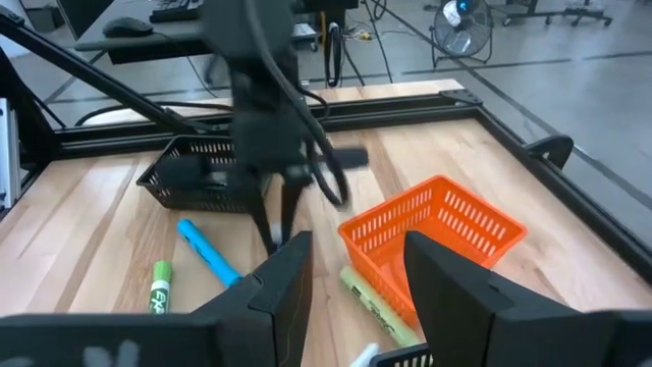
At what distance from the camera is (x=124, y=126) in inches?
22.08

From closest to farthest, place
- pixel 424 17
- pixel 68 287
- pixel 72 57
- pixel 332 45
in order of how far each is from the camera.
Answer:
pixel 68 287, pixel 72 57, pixel 332 45, pixel 424 17

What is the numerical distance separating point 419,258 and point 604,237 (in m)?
0.411

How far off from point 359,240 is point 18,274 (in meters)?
0.369

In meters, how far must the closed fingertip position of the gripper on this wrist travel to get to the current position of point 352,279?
0.238

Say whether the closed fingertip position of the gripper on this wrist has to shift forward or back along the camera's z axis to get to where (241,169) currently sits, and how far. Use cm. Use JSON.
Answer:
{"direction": "forward", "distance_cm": 17.6}

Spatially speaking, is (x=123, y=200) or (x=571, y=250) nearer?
(x=571, y=250)

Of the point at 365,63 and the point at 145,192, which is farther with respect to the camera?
the point at 365,63

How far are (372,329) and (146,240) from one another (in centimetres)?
28.0

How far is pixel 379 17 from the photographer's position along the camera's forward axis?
13.652 ft

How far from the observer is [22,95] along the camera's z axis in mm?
462

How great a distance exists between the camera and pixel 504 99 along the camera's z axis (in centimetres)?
260.5

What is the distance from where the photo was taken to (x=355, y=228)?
1.093 feet

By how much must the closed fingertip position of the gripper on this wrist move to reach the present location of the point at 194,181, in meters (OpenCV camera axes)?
(-0.124, -0.022, 0.172)

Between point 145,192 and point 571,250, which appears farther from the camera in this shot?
point 145,192

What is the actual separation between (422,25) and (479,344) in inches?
173.55

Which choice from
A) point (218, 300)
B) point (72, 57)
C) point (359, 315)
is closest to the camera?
point (218, 300)

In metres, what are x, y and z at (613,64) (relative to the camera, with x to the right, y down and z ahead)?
(2.710, -1.153, 3.112)

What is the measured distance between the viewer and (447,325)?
3.00 inches

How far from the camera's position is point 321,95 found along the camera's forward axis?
0.685 m

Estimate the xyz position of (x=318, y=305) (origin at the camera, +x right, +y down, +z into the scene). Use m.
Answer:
(-0.009, 0.116, 0.325)

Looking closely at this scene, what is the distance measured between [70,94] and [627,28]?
5.913 m

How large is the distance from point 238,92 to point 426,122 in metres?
0.408

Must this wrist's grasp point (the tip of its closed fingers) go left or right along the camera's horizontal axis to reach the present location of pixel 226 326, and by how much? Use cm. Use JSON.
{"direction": "left", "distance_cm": 2.3}

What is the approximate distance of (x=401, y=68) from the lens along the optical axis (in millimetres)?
3060

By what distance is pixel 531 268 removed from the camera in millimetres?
352

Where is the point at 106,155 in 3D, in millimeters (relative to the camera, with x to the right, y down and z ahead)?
(-357, -50, 530)
